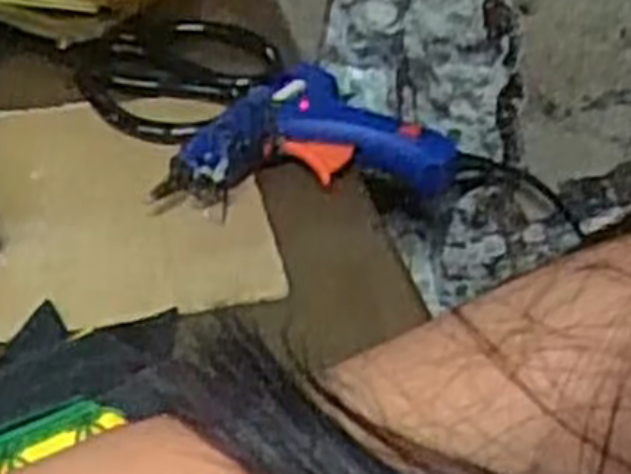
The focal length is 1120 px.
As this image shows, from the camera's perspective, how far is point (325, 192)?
0.53m

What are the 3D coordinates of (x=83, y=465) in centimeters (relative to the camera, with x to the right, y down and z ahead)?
(-6.8, 6.7, 32.2)

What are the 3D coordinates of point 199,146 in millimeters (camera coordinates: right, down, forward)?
(-54, -42, 517)

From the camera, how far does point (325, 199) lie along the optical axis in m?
0.53

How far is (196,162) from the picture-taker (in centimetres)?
51.6

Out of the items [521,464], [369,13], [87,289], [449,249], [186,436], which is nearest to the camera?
[521,464]

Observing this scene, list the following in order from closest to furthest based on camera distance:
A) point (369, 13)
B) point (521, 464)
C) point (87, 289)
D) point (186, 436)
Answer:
point (521, 464) → point (186, 436) → point (87, 289) → point (369, 13)

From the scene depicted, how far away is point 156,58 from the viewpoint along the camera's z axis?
2.005 ft

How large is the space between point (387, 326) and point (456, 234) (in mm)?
124

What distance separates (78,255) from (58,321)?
4.6cm

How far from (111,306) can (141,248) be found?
41mm

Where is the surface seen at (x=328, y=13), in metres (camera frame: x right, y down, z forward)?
(0.006, -0.111, 0.565)

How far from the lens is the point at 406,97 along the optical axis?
0.58 metres

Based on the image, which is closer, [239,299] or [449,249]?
[239,299]

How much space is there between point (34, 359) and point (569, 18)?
27.4 centimetres

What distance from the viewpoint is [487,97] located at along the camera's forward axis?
0.53m

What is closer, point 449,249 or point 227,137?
point 227,137

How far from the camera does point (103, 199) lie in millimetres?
529

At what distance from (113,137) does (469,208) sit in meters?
0.18

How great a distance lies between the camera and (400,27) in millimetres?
539

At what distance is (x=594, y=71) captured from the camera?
20.77 inches

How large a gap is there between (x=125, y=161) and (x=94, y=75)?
7.7 cm
